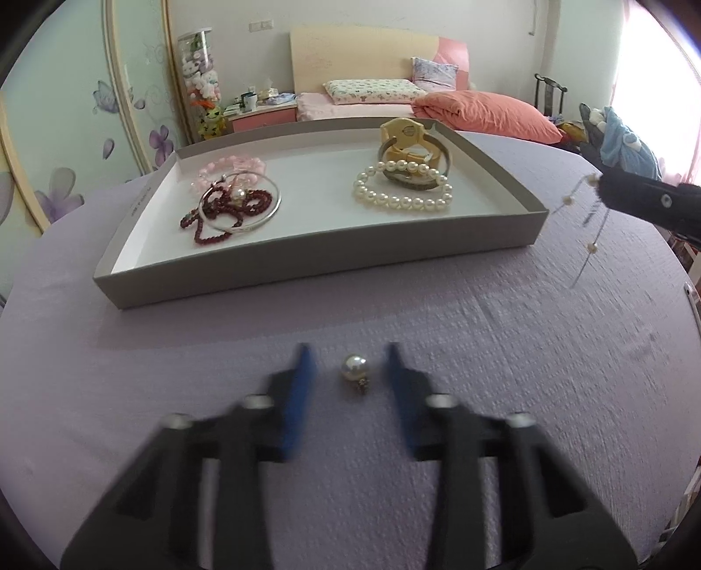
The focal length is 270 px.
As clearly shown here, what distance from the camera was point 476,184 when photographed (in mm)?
232

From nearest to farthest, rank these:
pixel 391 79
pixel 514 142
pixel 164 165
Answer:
1. pixel 164 165
2. pixel 514 142
3. pixel 391 79

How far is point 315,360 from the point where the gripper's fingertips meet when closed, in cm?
1.7

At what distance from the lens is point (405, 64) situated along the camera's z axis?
1.554 m

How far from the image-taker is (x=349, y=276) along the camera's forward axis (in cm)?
16.1

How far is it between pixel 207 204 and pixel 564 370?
290 mm

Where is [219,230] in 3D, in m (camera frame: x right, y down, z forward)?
(-0.101, -0.043, 0.188)

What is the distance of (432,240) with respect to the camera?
15.3 centimetres

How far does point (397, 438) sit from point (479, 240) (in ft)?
0.427

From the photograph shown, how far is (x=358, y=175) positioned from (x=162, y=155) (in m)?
1.681

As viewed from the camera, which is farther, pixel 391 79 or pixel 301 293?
pixel 391 79

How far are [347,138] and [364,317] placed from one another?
0.769 ft

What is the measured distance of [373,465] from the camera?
0.315ft

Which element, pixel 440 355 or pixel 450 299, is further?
pixel 450 299

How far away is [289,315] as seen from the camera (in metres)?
0.144

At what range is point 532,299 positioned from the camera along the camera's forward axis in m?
0.149

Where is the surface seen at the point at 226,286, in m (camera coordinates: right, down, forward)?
(-0.073, 0.000, 0.149)

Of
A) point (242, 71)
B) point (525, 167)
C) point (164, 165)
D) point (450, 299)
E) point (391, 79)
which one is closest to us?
point (450, 299)

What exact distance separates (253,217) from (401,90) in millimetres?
1785

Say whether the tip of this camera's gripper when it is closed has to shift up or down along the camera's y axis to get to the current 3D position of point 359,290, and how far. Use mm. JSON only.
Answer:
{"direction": "up", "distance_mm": 33}

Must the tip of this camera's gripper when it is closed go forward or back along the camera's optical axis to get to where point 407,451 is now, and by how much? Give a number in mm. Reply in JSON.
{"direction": "back", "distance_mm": 31}

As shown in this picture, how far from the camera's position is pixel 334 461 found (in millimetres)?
97

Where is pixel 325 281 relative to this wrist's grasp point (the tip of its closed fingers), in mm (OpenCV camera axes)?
(-14, -37, 28)

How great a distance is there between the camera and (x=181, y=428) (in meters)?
0.062

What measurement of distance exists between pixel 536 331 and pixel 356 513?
5.50 inches

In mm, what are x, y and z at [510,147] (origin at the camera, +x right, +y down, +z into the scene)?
(258, -222, 333)

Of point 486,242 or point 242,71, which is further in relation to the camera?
point 242,71
